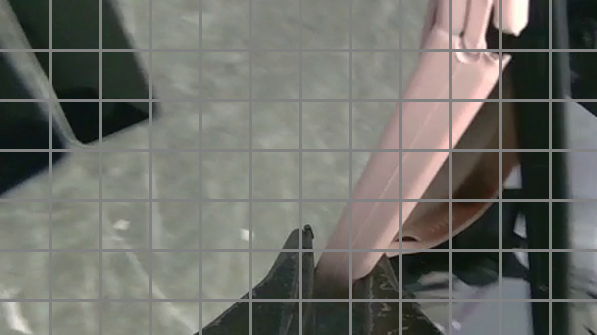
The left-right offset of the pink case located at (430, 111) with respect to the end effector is 0.6 inches to the right.
